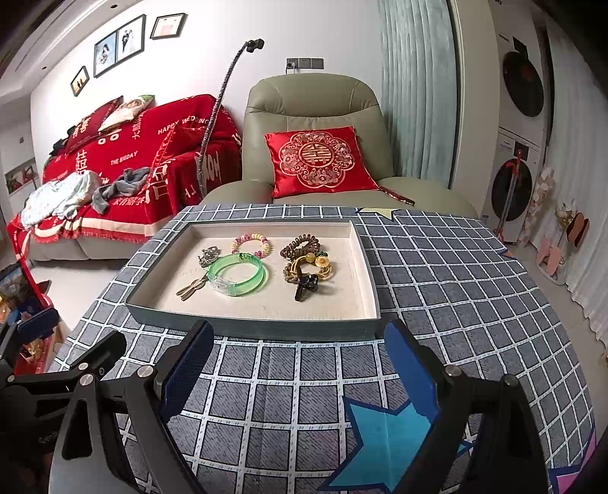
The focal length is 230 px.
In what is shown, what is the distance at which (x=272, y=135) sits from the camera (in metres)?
0.971

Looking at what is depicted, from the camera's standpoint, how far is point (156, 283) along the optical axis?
0.291 metres

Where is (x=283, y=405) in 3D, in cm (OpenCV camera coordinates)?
(-1.2, 12.5, 17.3)

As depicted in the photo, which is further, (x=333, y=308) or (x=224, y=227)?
(x=224, y=227)

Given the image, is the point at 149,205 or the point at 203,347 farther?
the point at 149,205

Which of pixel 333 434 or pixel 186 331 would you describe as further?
pixel 186 331

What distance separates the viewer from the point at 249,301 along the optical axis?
10.79 inches

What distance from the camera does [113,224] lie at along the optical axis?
91.0cm

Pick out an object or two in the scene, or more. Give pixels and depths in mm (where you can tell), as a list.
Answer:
- shallow grey tray (251, 326): 215 mm
- green armchair (315, 125): 1014 mm
- gold hairpin (192, 288): 290 mm
- pastel bead bracelet (252, 243)
- dark clip (307, 279): 275 mm
- green bangle (238, 274)

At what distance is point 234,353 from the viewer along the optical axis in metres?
0.218

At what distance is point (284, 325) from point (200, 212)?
1.322ft

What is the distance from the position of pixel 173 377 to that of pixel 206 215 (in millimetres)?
485

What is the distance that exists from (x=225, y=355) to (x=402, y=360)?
18.6 cm

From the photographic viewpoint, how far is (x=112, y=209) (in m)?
0.915

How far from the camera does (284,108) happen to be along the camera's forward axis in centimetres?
100.7

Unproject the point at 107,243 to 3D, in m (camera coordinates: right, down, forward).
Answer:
(-1.076, -0.093, 0.995)

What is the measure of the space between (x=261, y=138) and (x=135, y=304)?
1015 millimetres

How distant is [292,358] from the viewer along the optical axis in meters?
0.213
